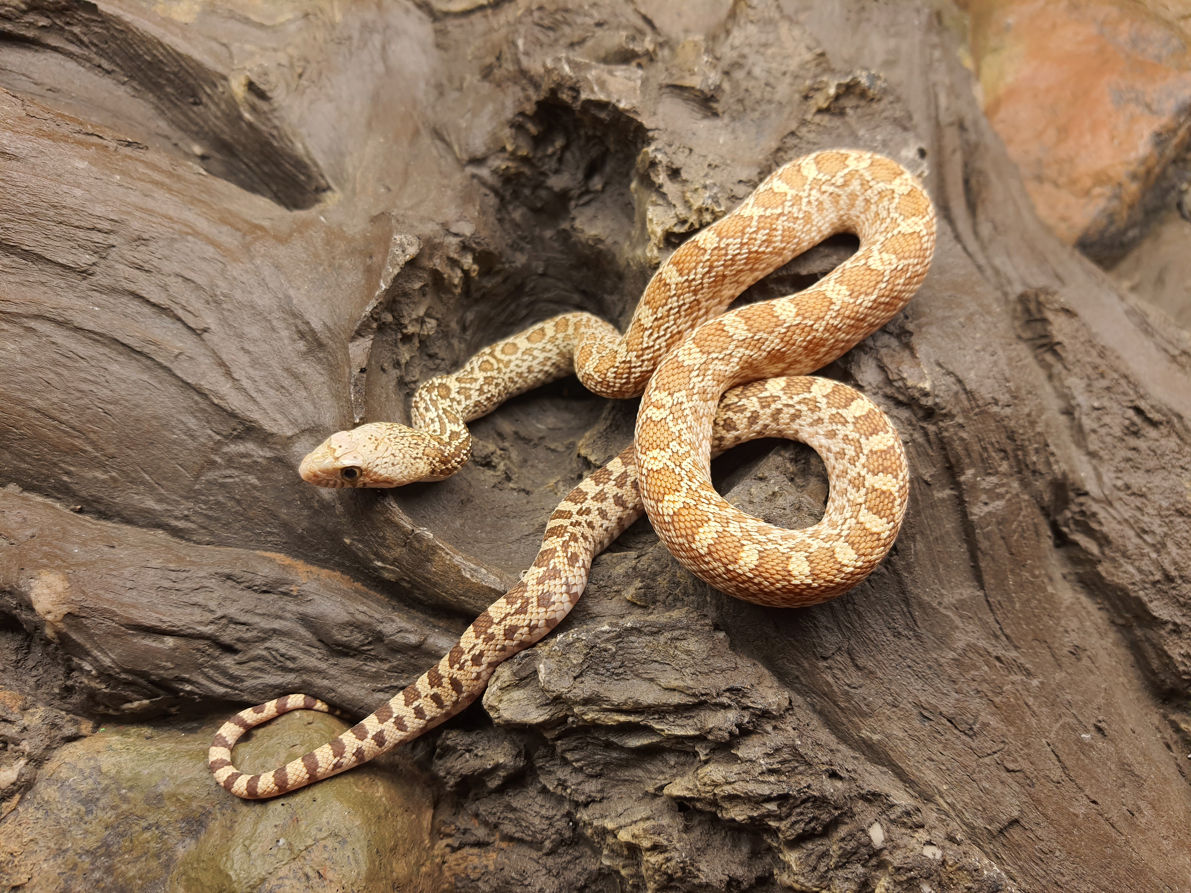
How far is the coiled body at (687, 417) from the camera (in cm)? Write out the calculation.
Opposite edges: (213, 774), (908, 173)
True span ~ 25.0 cm
Span in pixels = sqrt((908 - 213)**2 + (774 - 173)**2) = 919 px
Focal length ~ 890 px
Depth = focal length * true span / span in pixels = 890 * 25.0 / 919 = 24.2 cm
